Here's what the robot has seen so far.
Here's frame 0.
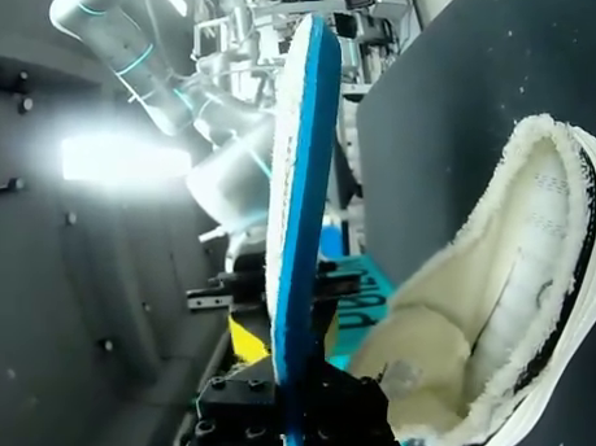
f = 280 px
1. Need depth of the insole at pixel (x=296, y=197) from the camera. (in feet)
0.2ft.
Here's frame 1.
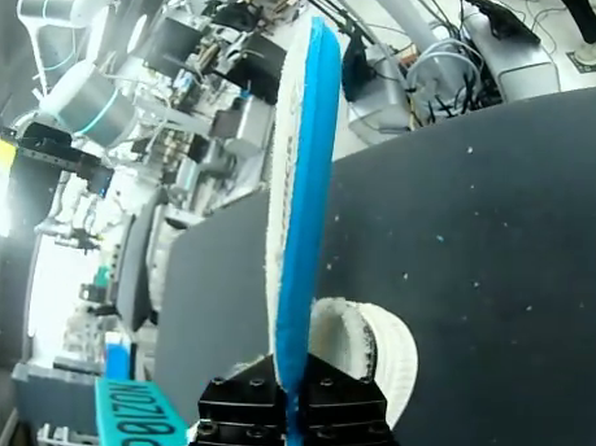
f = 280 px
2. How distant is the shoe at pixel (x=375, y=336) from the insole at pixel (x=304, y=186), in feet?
0.3ft.
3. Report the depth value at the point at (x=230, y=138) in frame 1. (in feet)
6.2ft.
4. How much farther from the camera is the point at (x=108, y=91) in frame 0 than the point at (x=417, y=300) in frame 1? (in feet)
7.1ft.
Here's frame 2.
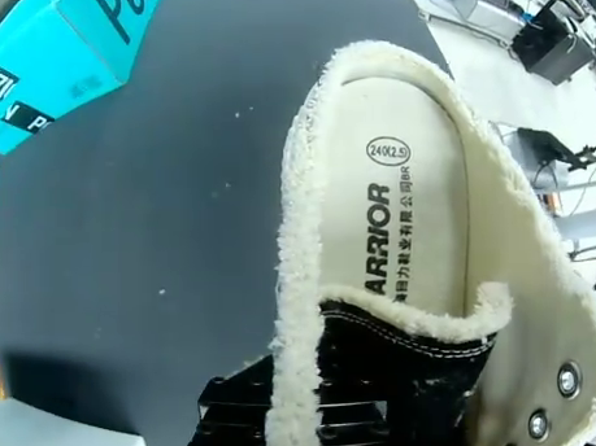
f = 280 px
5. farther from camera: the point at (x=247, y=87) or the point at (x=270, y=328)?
The point at (x=247, y=87).
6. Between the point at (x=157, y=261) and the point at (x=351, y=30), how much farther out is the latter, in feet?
0.2ft.
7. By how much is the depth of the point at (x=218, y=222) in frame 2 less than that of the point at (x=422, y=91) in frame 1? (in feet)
1.9ft.
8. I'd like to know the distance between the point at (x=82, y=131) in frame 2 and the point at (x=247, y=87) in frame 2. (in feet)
0.7ft.
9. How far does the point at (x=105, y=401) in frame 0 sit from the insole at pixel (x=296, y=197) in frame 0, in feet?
10.9ft.
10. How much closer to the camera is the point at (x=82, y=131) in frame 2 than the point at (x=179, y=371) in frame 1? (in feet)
0.6ft.
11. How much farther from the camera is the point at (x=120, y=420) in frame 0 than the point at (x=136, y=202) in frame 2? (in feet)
5.6ft.
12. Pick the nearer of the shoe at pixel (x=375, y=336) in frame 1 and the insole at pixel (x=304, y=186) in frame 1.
The insole.
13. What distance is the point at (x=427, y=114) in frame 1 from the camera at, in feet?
2.8ft.
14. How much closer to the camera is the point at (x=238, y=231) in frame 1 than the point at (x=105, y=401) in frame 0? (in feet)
5.0ft.
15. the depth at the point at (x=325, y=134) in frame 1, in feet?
0.2ft.
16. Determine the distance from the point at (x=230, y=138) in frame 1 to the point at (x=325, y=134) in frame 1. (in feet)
6.5ft.
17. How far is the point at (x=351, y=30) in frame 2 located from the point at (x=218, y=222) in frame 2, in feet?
0.9ft.
